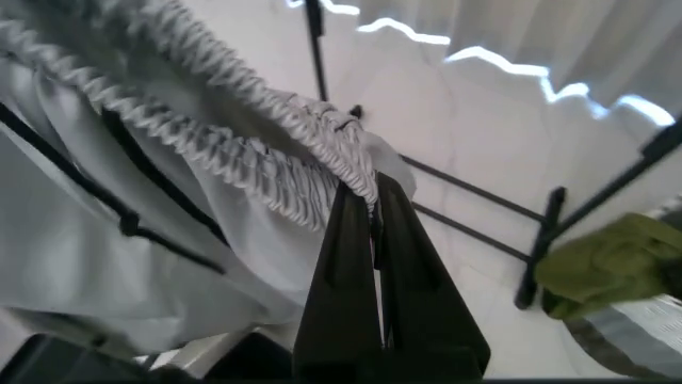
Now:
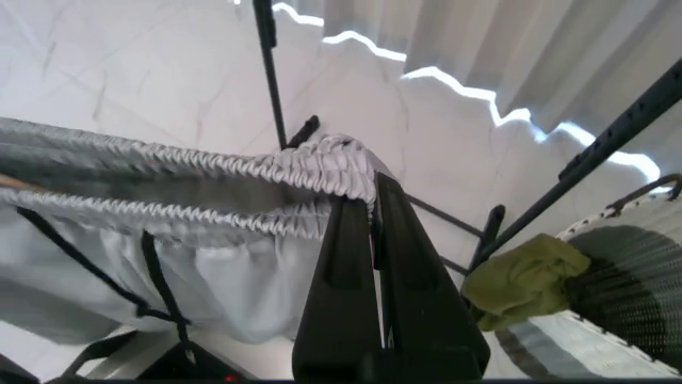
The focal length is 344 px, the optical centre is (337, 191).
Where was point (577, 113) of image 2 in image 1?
[641, 86]
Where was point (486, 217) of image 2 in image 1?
[545, 200]
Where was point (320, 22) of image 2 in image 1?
[355, 11]
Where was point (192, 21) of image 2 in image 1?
[229, 21]
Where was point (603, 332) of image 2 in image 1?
out of view
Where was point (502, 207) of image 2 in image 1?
[562, 189]
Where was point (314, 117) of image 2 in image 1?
[358, 107]
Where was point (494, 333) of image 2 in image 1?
[563, 322]
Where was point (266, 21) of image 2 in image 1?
[314, 10]
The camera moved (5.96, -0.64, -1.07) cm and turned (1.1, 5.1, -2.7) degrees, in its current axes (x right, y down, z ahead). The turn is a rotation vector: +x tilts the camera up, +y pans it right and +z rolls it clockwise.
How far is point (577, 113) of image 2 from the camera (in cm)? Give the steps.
In image 1: (641, 86)
Lens distortion: too large to triangulate
Depth by eye ≈ 118.0 cm
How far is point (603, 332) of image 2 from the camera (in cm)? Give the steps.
In image 1: out of view, so can't triangulate
Depth by eye ≈ 53.0 cm
